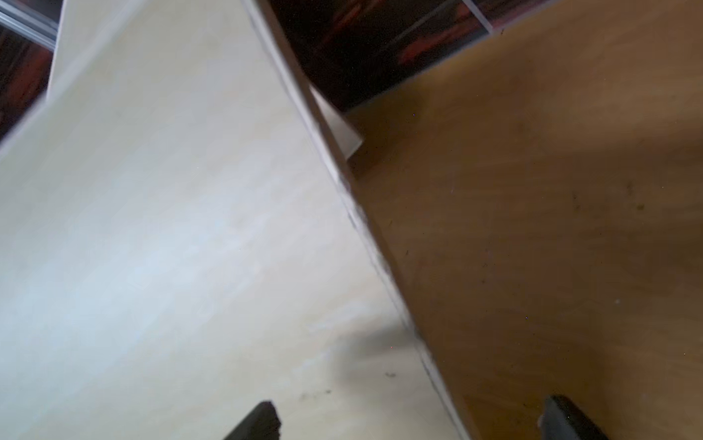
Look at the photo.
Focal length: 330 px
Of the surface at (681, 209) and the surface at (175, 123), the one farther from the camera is the surface at (681, 209).
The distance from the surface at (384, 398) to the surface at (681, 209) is 6.9in.
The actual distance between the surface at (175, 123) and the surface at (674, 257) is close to 8.8in.
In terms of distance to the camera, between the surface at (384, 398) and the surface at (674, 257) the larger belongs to the surface at (674, 257).
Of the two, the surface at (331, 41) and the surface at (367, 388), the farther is the surface at (331, 41).
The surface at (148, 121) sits 4.6in from the camera.
